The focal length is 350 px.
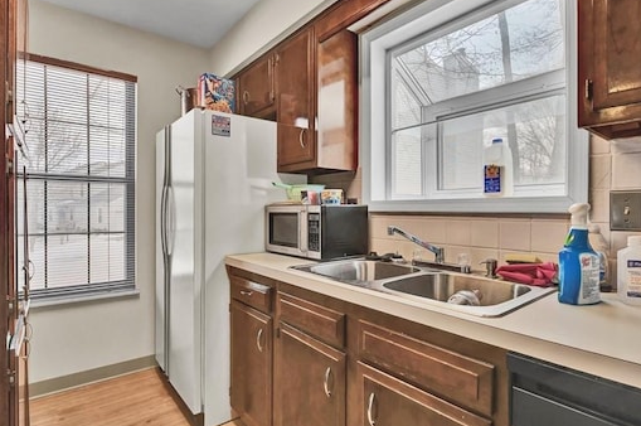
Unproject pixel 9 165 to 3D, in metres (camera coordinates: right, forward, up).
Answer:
(-0.95, 1.02, 0.14)

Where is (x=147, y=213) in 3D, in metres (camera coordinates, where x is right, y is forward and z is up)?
(-1.40, 2.78, 0.00)

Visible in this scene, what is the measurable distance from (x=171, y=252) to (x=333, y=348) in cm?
144

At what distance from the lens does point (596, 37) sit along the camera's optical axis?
98 centimetres

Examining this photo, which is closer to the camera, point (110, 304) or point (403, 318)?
point (403, 318)

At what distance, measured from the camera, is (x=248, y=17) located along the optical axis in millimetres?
2537

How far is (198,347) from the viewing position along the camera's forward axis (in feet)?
6.52

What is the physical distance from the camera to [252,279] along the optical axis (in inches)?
72.8

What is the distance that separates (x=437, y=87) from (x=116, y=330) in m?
2.76

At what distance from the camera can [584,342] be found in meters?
0.76

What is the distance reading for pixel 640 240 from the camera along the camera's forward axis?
3.58ft

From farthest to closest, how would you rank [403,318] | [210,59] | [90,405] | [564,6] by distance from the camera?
[210,59]
[90,405]
[564,6]
[403,318]

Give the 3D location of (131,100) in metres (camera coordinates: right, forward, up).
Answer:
(-1.49, 2.70, 0.89)

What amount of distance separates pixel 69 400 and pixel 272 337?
5.44ft

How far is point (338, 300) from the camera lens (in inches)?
51.8

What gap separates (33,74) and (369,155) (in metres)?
2.32

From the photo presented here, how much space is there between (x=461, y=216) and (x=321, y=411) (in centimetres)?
102

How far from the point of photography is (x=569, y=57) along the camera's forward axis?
1318 mm

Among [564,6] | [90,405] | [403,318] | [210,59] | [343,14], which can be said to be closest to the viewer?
[403,318]

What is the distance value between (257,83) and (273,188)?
82 cm

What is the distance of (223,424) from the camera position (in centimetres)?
206

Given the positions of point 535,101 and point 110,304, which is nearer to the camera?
point 535,101

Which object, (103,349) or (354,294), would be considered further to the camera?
(103,349)
